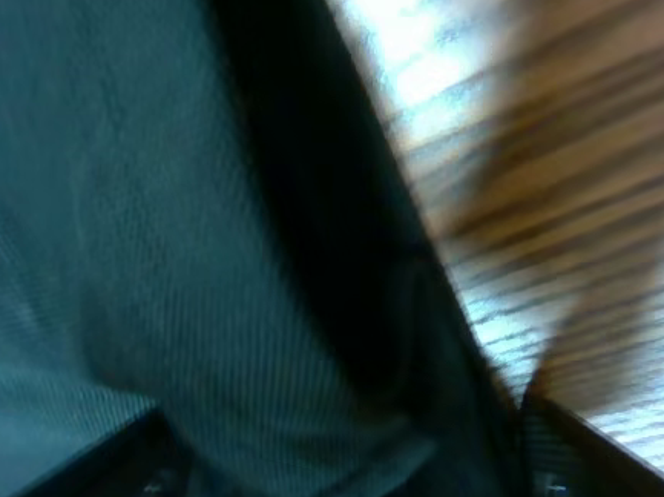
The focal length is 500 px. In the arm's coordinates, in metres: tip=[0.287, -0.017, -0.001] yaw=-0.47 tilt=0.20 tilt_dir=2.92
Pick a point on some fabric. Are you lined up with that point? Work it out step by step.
Fabric: pixel (86, 299)
Going straight down, the gripper lands at: (354, 424)
Gap right in the image ~ -0.051 m
Gap up in the image ~ 0.022 m
Image right, in the arm's axes = (cos(yaw), sin(yaw)) = (cos(-0.47), sin(-0.47)) = (0.892, -0.453)
Image up, in the arm's axes = (-sin(yaw), cos(yaw)) = (0.453, 0.892)
Move = gap right * image right + gap up * image up = -0.051 * (0.892, -0.453) + 0.022 * (0.453, 0.892) = (-0.036, 0.043) m
Goal = tip + move = (0.287, -0.017) + (-0.036, 0.043) = (0.251, 0.026) m
Length of the move = sqrt((-0.036)**2 + 0.043**2) = 0.056 m
Lined up (within 0.02 m)? 0.056 >= 0.02, so no
